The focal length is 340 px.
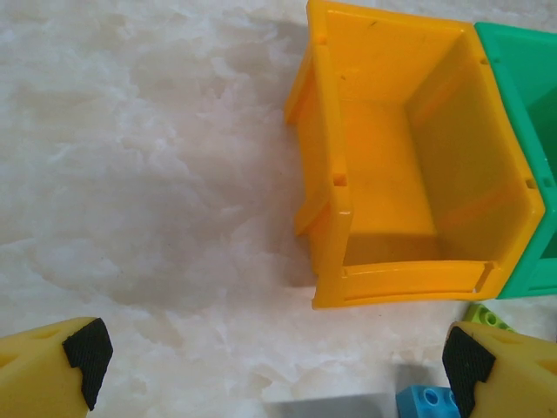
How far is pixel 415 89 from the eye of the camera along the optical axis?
27.1cm

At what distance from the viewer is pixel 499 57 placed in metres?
0.224

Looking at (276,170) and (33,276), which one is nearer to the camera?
(33,276)

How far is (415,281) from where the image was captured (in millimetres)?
194

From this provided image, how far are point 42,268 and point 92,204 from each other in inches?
1.84

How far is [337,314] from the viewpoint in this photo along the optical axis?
22.0cm

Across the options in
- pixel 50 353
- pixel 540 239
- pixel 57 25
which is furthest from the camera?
pixel 57 25

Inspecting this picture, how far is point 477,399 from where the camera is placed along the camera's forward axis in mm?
80

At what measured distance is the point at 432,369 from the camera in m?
0.219

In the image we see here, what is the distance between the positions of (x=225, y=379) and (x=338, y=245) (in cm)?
10.2

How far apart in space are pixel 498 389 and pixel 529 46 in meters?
0.268

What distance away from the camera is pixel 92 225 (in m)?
0.211

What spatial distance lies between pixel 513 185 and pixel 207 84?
218 mm

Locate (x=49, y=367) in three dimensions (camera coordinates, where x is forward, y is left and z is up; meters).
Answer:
(0.071, 0.047, -0.033)

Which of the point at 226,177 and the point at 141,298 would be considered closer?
the point at 141,298

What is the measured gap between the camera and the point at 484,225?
20.3cm

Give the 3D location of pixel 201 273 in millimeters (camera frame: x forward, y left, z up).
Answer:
(213, 44, -38)
